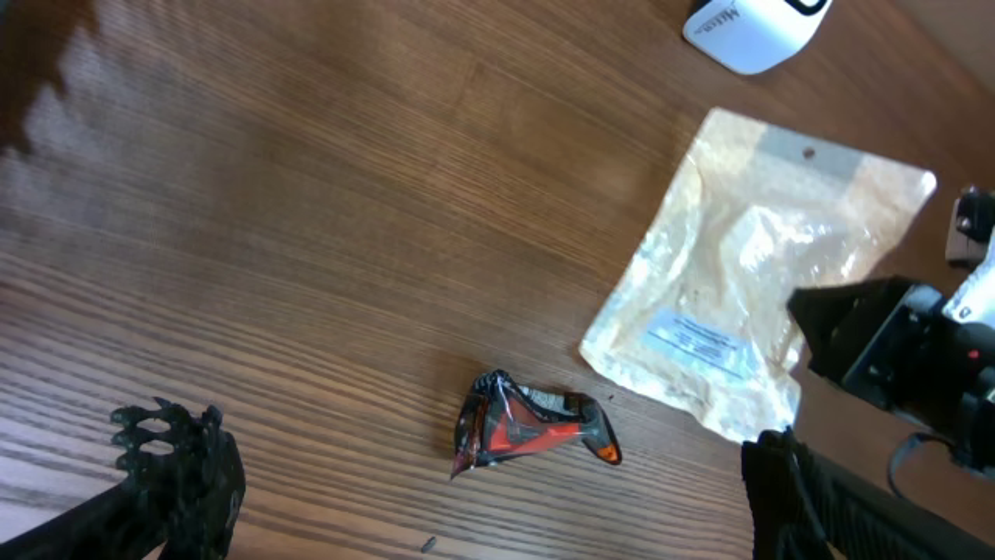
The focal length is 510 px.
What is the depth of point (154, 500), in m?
0.072
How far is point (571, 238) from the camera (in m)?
0.384
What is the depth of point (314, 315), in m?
0.317
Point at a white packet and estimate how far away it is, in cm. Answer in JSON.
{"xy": [789, 207], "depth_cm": 34.9}
